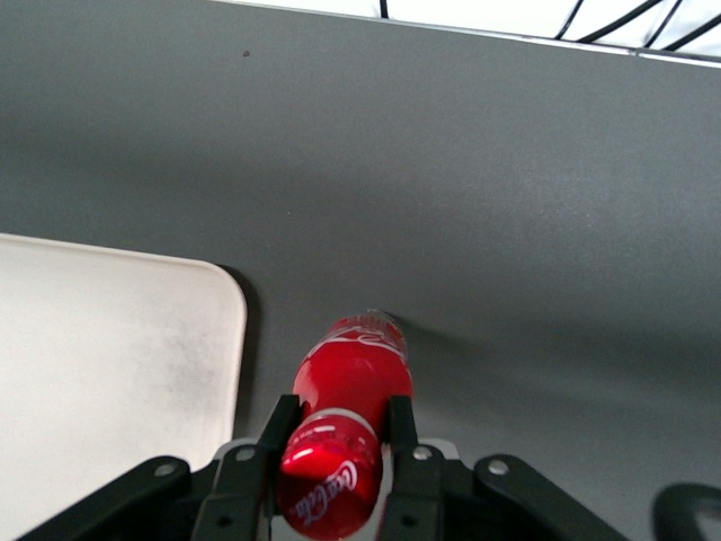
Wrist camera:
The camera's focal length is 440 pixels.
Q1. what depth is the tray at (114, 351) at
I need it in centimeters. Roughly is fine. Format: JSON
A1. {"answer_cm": 30}

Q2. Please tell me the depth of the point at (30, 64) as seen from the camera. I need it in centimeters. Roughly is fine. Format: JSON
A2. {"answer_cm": 29}

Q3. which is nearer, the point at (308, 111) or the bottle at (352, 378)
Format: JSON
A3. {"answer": "bottle at (352, 378)"}

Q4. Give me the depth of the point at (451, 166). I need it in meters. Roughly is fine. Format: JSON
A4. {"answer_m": 0.29}

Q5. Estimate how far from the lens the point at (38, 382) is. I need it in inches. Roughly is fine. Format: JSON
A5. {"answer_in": 12}

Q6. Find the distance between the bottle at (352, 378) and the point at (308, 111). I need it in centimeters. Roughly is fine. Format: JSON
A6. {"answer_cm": 20}

